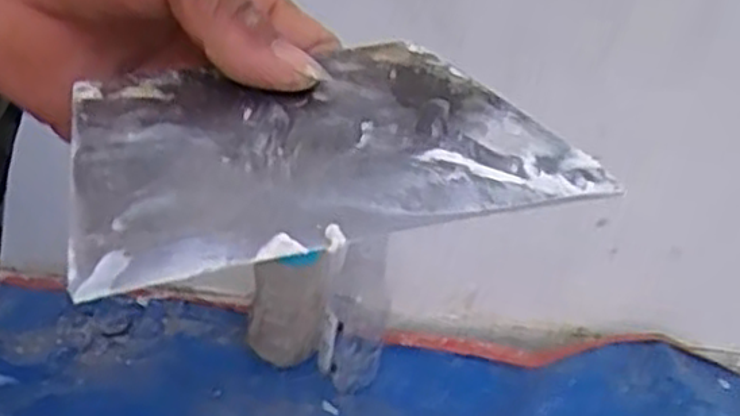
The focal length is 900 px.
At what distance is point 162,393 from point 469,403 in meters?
0.285

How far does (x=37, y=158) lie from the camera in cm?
88.8

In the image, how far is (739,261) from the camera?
3.586 feet

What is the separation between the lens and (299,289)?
2.727 feet

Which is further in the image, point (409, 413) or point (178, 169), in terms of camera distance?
point (409, 413)

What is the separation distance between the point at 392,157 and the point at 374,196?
19 mm

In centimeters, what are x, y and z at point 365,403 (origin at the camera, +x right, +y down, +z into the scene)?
(-0.5, 18.0, 84.2)

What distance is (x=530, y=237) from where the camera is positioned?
107.7cm

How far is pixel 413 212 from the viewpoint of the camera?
22.4cm

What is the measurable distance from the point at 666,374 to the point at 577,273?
204 millimetres

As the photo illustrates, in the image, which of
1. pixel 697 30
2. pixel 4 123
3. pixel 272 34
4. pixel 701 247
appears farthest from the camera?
pixel 701 247

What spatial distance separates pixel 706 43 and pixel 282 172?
71.2 cm

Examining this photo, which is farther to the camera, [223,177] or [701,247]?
[701,247]

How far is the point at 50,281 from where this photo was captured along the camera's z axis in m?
0.915

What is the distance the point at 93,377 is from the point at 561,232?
21.42 inches

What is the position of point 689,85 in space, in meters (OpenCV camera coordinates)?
(0.317, -0.122, 0.912)

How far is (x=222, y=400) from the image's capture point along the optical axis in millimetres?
829

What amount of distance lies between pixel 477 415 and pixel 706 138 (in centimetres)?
39.0

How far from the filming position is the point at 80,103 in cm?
24.7

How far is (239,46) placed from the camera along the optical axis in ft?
0.856

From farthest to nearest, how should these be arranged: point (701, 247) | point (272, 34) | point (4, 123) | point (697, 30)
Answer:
point (701, 247)
point (697, 30)
point (4, 123)
point (272, 34)

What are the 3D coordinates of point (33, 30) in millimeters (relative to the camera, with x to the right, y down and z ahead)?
(-102, -54, 264)
